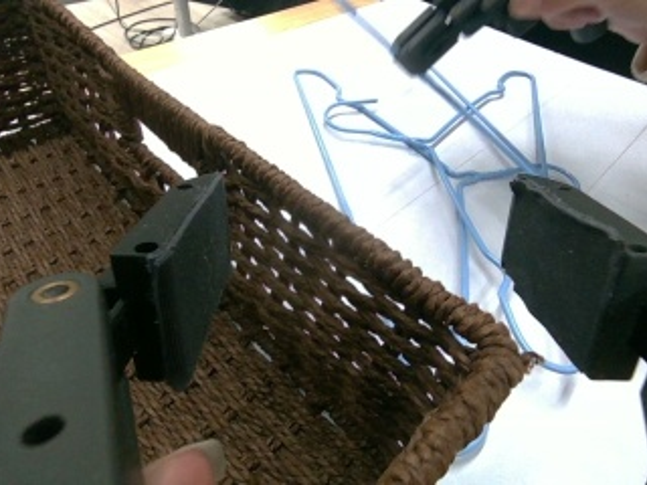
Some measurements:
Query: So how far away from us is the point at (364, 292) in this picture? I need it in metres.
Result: I'd estimate 0.150 m.
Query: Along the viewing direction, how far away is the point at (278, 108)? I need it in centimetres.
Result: Close to 41.3 cm.
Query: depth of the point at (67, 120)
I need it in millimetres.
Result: About 350 mm.
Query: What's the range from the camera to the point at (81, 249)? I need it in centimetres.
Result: About 27.5 cm from the camera.
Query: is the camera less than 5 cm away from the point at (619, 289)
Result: no
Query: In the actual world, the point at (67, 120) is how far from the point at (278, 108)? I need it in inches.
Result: 6.8 in or so.
